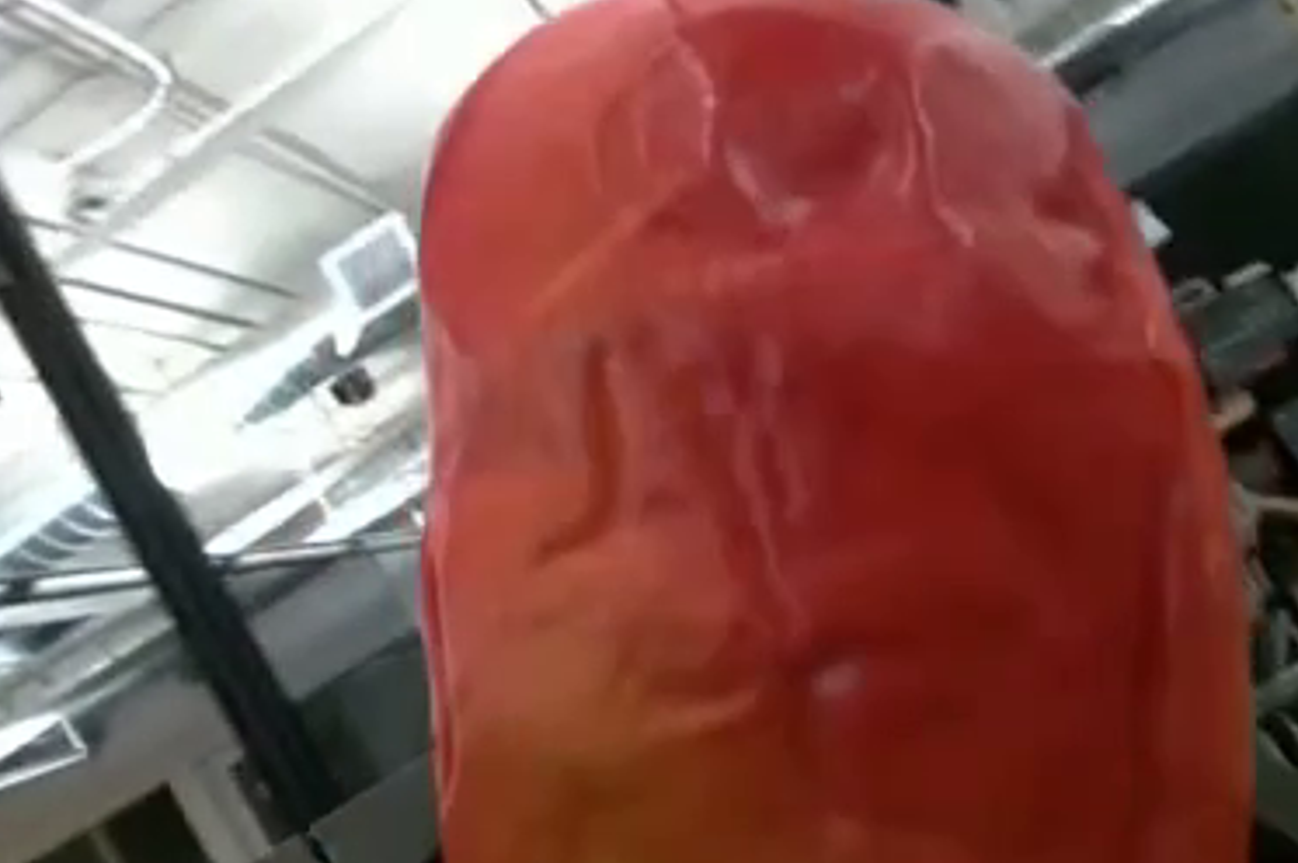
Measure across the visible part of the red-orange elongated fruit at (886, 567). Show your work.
Physical size ≈ 5.2 cm
Edge pixels: (426, 572), (1236, 564)
Size in the image = sqrt((1236 - 426)^2 + (572 - 564)^2) = 810 px
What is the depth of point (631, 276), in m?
0.069
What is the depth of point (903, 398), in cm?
6.5
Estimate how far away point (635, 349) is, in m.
0.068
